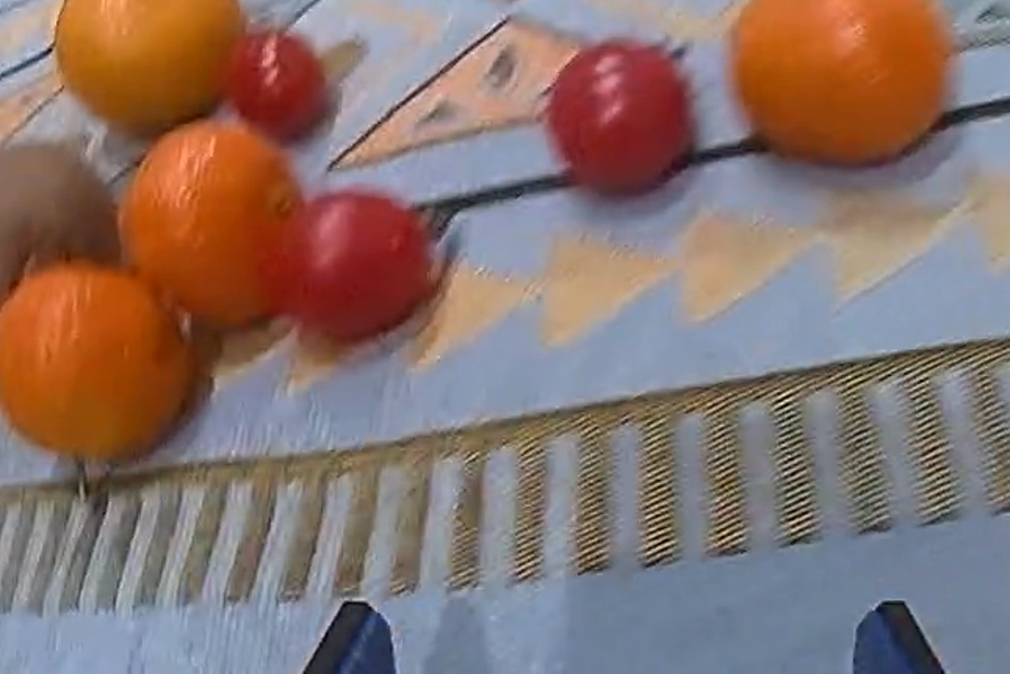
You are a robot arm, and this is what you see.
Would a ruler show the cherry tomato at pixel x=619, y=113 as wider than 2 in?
No.
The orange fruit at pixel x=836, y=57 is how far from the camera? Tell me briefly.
Its depth is about 6.5 in.
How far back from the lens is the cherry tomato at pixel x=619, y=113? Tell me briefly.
Maybe 7.0 in.
